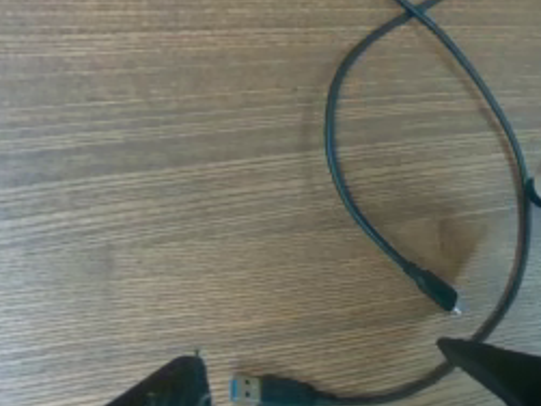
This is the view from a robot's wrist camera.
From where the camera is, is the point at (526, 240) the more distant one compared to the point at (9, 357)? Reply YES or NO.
YES
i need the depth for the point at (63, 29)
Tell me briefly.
35.2 cm, roughly.
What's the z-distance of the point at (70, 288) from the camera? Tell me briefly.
33.9 cm from the camera.
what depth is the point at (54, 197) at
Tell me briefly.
Roughly 34.3 cm from the viewpoint.
